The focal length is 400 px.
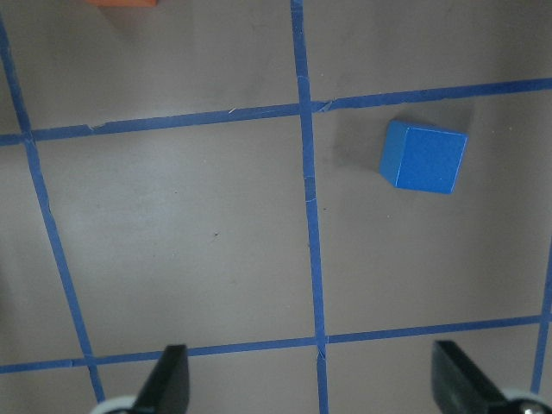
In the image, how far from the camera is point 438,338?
424 mm

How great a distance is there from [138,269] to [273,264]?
0.436ft

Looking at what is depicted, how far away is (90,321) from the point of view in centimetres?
40.9

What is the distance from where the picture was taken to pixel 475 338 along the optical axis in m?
0.425

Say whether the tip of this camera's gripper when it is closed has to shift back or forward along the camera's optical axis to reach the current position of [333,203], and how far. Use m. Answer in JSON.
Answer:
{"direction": "forward", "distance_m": 0.215}

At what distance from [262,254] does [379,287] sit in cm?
12.4

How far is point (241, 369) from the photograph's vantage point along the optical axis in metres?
0.430

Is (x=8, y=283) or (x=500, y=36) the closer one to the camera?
(x=500, y=36)

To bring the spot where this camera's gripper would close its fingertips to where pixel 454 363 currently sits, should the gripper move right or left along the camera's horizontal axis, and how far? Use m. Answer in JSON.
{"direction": "right", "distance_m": 0.044}

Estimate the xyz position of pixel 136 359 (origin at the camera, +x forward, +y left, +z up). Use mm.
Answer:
(424, 154, -165)

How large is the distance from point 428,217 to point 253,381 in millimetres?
255

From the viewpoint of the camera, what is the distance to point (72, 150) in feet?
1.162

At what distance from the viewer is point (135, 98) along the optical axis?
34.2cm

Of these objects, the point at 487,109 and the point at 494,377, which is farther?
the point at 494,377

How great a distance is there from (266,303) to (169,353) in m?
0.274

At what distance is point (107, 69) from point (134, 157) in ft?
0.251

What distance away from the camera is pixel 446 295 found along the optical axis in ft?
1.338

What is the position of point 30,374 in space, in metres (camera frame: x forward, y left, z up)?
(0.428, 0.271, -0.184)

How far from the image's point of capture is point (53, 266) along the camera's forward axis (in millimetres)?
389

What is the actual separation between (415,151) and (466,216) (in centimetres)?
11.5

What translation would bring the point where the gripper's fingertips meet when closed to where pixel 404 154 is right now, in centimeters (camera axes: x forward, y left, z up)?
(15.2, -8.5, 9.9)

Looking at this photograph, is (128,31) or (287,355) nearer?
(128,31)

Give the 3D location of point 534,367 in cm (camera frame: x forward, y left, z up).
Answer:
(43.9, -28.1, -18.1)

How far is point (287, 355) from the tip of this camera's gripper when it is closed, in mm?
286

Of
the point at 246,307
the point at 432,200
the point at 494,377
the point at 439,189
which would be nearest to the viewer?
the point at 439,189

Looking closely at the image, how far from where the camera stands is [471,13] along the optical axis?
0.326 m

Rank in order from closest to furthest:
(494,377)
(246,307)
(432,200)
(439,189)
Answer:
(439,189) < (432,200) < (246,307) < (494,377)
